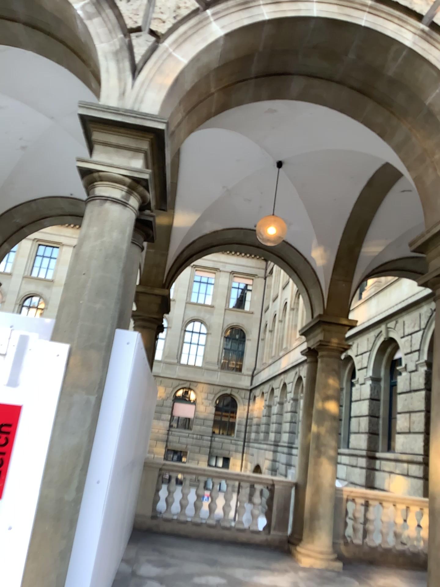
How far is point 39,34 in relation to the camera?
4.48 m

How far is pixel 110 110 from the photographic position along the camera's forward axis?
3.40m

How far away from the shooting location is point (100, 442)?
3156 millimetres

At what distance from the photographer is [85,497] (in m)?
2.95

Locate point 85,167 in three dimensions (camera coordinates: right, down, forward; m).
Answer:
(-0.94, -0.84, 3.38)

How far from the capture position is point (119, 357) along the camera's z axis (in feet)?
11.2

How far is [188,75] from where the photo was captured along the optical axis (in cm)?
384

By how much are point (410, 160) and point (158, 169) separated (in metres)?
2.58

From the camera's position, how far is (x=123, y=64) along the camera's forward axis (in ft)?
11.8

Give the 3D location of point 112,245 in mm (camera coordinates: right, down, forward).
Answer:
(-725, -284, 3287)

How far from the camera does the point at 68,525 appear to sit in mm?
2902

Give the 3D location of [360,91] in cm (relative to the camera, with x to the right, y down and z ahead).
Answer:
(132, -183, 455)

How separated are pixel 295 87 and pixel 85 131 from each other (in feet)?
7.42

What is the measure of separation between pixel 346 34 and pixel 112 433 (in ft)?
11.9

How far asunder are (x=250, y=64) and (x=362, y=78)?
1033 millimetres

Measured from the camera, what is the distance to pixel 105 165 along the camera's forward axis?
336 cm

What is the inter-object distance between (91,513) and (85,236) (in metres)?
1.76

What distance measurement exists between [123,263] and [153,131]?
0.98 meters
